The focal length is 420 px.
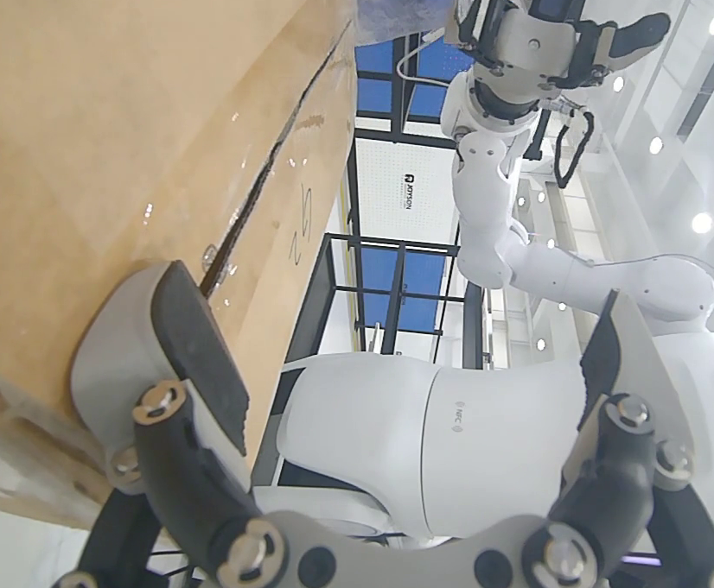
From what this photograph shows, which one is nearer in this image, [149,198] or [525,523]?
[525,523]

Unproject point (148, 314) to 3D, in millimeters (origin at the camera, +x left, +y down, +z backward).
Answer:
(41, 4, -86)

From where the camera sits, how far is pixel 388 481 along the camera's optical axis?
1.593ft

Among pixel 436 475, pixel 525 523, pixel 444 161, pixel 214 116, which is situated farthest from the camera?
pixel 444 161

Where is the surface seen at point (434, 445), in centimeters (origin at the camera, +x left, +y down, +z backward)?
(-8.9, 17.6, -47.7)

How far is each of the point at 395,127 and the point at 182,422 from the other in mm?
1016

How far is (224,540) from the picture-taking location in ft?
0.213

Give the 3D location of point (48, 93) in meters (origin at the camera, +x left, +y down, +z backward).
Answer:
(0.051, -0.033, -0.070)

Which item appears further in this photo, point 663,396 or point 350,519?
point 350,519

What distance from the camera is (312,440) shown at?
534 millimetres

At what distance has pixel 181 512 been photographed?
0.223ft

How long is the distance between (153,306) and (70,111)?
3.8cm

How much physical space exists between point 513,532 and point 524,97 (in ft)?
1.113

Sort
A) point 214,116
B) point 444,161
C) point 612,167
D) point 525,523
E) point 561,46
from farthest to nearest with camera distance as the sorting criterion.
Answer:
point 612,167
point 444,161
point 561,46
point 214,116
point 525,523

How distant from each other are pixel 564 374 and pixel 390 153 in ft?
9.977

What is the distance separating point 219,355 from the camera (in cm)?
10.1

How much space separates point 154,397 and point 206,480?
19 mm

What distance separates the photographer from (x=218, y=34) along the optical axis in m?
0.119

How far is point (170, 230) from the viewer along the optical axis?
0.112 meters

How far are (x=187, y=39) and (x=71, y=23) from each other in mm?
39

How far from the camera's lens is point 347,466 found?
0.507 m

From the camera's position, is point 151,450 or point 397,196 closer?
point 151,450

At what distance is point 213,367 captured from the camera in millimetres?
96
